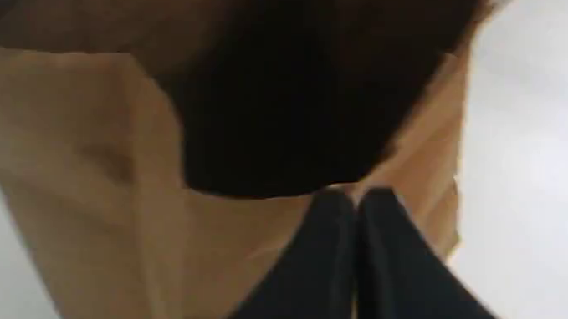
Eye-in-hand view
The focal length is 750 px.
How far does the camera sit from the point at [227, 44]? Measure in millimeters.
About 426 mm.
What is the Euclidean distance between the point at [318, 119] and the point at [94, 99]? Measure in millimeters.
About 247 mm.
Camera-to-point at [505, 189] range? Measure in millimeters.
About 546 mm.
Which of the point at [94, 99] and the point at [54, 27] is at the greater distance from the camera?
The point at [54, 27].
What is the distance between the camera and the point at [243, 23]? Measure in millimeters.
About 425 mm.
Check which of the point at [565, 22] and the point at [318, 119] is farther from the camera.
The point at [565, 22].
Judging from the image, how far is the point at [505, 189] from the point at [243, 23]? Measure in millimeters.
About 242 mm.
